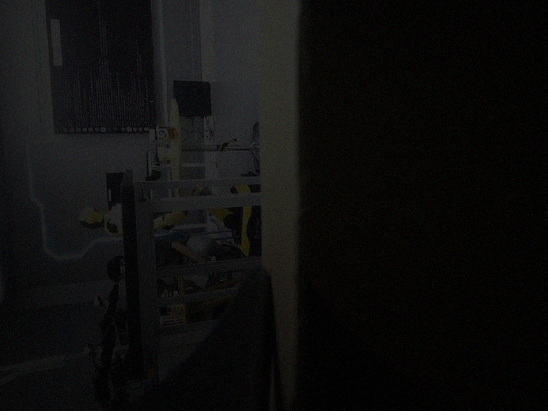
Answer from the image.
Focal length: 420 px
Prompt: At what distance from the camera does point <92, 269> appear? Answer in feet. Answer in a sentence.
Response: Relative to the camera, point <92, 269> sits at a depth of 16.0 ft.

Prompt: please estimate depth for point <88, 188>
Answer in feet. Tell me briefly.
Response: The distance from the camera to point <88, 188> is 15.9 ft.

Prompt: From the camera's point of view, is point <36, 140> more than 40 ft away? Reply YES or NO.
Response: NO

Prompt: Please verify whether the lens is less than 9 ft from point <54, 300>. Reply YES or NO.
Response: NO

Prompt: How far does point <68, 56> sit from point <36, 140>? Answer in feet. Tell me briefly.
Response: The straight-line distance between point <36, 140> and point <68, 56> is 3.3 ft.

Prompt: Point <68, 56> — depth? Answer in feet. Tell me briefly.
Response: The camera depth at point <68, 56> is 15.7 ft.

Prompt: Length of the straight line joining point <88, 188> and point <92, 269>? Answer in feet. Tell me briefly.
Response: The distance of point <88, 188> from point <92, 269> is about 3.0 ft.

